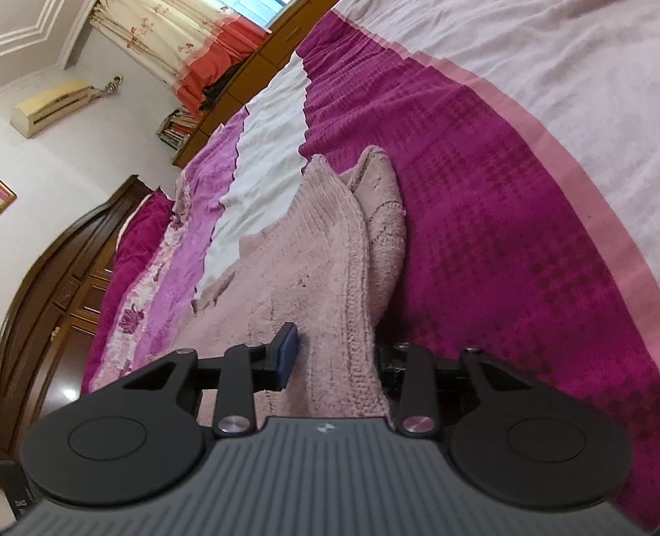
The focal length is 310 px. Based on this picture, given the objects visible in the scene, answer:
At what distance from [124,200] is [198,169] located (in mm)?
1063

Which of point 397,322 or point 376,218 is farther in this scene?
point 376,218

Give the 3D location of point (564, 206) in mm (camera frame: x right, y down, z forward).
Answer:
(88, -22, 91)

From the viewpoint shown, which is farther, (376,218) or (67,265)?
(67,265)

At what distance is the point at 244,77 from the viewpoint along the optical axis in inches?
76.57

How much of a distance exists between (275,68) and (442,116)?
223.7 cm

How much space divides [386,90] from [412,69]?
0.04m

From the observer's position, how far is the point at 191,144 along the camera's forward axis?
90.38 inches

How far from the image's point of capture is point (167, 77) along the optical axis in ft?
6.69

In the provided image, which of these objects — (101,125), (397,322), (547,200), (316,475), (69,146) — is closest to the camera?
(316,475)

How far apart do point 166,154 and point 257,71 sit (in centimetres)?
114.1

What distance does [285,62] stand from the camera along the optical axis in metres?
1.87

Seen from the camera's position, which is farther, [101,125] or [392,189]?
[101,125]

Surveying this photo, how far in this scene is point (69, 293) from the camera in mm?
1200

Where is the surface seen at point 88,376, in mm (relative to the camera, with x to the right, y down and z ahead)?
(-812, 374, 774)

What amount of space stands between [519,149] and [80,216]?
2.13 meters

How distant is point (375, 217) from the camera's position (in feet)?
0.57

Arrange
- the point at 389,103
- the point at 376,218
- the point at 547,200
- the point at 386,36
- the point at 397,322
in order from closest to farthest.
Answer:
the point at 547,200
the point at 397,322
the point at 376,218
the point at 389,103
the point at 386,36

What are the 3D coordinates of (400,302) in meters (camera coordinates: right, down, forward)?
(0.033, 0.016, 0.143)

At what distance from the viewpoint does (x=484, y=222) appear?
121 mm

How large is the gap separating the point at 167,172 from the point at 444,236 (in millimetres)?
2732

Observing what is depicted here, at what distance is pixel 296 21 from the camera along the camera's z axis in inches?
66.08

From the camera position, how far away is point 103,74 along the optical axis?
200.5 centimetres
